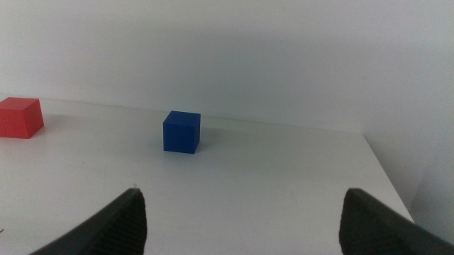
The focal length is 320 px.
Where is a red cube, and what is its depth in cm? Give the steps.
Pixel: (20, 117)
Endpoints: (21, 98), (21, 138)
Apparent size = 138 − 98 = 40 px
True size ≈ 6.9 cm
Distance from the camera = focal length × true size / apparent size = 320 × 6.9 / 40 = 55.2 cm
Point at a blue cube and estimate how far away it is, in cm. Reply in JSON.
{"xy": [181, 132], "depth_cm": 50.0}
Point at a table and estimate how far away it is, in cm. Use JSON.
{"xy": [312, 177], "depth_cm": 48.3}
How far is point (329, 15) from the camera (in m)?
0.563
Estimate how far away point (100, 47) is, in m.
0.632
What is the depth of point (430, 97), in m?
0.601
